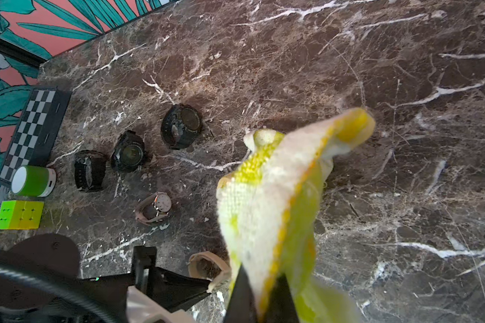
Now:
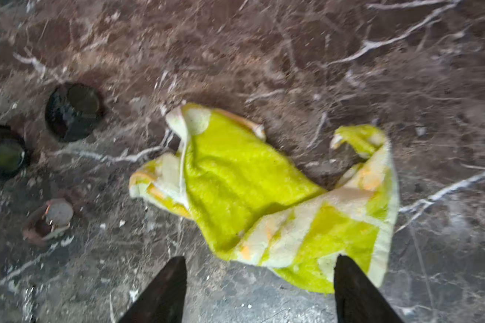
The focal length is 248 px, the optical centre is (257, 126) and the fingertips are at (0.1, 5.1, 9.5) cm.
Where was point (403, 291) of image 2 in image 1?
out of view
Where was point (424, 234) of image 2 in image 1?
out of view
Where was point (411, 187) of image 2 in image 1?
[480, 232]
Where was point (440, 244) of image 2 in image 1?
out of view
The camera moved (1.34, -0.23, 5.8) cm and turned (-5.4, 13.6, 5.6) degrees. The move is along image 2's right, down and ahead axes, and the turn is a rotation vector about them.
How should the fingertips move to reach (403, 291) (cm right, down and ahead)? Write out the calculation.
In image 1: out of view, so can't triangulate
Estimated depth: about 24.2 cm
Right of the camera: about 14.3 cm
Down from the camera: about 15.1 cm
Offset = (right, down, depth) - fingertips = (14.3, 15.1, 24.2) - (0.1, 5.1, 9.5) = (14.2, 10.0, 14.7) cm
Would closing now pinch that exact spot? no
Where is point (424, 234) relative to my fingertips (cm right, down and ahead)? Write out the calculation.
In image 1: out of view, so can't triangulate
Estimated depth: about 24.6 cm
Right of the camera: about 16.6 cm
Down from the camera: about 10.0 cm
Offset = (right, down, depth) - fingertips = (16.6, 10.0, 24.6) - (0.1, 5.1, 9.5) = (16.5, 4.9, 15.1) cm
Would closing now pinch that exact spot? no
